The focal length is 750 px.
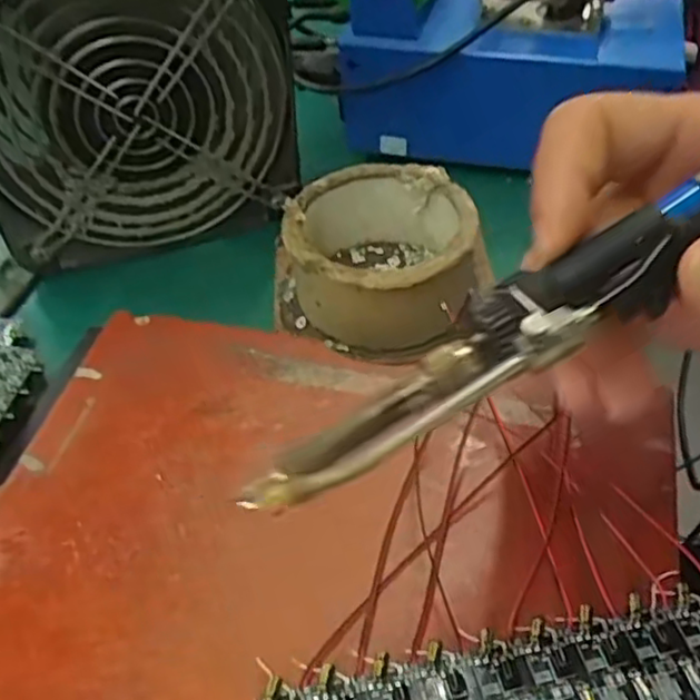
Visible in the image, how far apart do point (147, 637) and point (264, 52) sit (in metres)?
0.271

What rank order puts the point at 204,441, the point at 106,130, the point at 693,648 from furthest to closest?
1. the point at 106,130
2. the point at 204,441
3. the point at 693,648

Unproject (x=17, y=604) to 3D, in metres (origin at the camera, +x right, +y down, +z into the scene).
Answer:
(-0.103, 0.080, 0.232)

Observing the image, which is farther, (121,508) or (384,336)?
(384,336)

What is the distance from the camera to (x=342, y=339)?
0.352m

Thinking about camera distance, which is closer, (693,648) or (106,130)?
(693,648)

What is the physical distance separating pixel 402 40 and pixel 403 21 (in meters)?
0.010

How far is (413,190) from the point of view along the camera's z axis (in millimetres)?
380

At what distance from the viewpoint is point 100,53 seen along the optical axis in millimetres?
333

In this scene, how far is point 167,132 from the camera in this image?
14.59 inches

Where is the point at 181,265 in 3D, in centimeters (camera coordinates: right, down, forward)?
(-9.2, -4.5, 43.3)

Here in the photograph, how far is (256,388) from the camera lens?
294 millimetres

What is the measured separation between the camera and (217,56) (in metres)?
0.357

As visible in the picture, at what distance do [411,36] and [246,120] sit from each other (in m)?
0.102

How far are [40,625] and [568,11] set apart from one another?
39.8cm

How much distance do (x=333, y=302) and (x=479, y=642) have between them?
0.563 ft

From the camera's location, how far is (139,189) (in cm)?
38.5

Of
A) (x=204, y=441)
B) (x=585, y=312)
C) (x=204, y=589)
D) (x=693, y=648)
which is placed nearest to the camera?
(x=585, y=312)

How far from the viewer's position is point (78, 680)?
214 millimetres

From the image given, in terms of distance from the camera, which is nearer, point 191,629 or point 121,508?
point 191,629

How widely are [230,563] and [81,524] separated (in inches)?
2.13

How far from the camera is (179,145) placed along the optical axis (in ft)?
1.234

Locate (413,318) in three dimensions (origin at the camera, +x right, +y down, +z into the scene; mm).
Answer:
(29, -13, 340)
